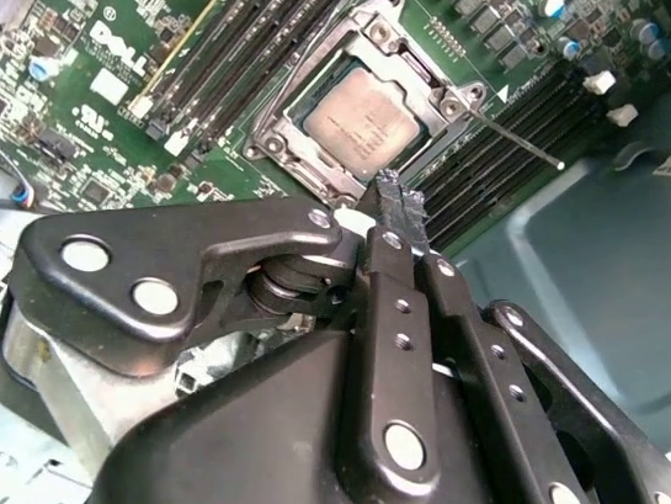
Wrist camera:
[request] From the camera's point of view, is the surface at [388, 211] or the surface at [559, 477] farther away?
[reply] the surface at [388, 211]
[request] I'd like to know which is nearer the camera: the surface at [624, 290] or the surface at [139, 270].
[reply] the surface at [139, 270]
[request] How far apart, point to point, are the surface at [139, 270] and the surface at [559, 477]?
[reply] roughly 68 mm
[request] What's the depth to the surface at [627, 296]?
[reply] roughly 179 mm
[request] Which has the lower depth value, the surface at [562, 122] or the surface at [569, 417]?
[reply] the surface at [569, 417]
